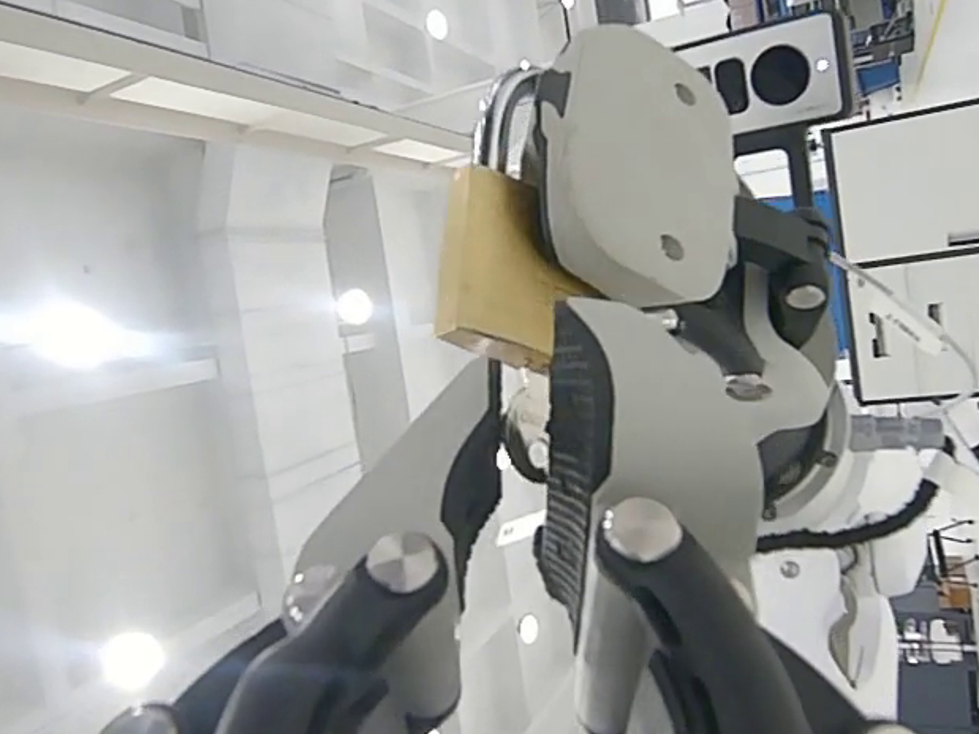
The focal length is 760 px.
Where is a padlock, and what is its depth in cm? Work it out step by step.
Pixel: (492, 269)
Endpoints: (477, 351), (534, 199)
Apparent size = sqrt((534 - 477)^2 + (351 - 199)^2) = 162 px
Real size ≈ 3.1 cm
Distance = focal length * real size / apparent size = 760 * 3.1 / 162 = 14.5 cm
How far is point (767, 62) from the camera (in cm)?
23.5
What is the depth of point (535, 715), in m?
5.784
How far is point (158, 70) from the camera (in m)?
3.336
